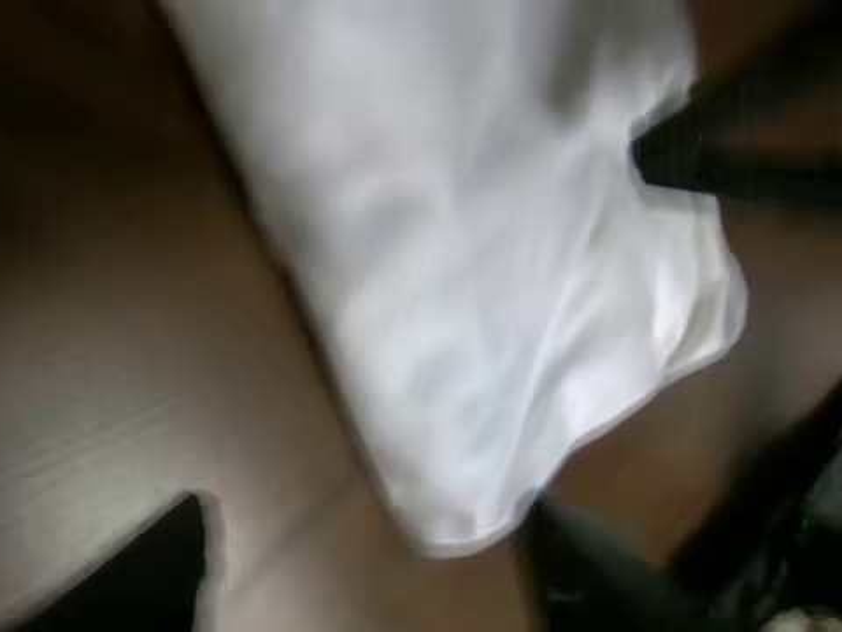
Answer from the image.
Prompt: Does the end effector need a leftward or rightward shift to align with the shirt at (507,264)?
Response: Right for the shirt at (507,264).

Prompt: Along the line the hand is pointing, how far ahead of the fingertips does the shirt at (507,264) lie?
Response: Roughly 14.6 centimetres.

